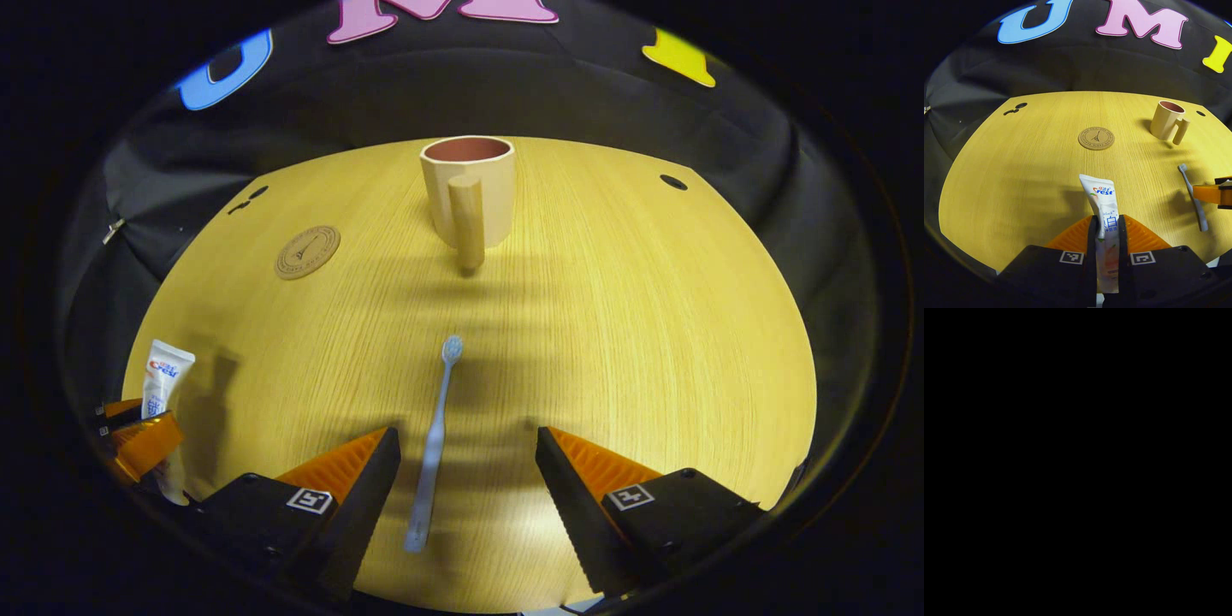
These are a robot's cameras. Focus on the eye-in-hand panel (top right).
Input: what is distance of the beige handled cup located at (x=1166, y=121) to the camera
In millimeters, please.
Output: around 276 millimeters
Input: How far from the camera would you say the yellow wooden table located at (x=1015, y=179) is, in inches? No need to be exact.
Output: around 10 inches
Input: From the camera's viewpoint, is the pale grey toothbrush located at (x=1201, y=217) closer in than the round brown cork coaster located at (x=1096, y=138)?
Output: yes
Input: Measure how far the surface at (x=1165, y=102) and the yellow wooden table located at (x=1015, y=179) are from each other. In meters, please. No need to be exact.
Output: around 0.42 meters
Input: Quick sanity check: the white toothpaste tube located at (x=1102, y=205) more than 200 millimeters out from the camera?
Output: no
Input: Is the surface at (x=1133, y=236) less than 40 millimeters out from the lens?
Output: no
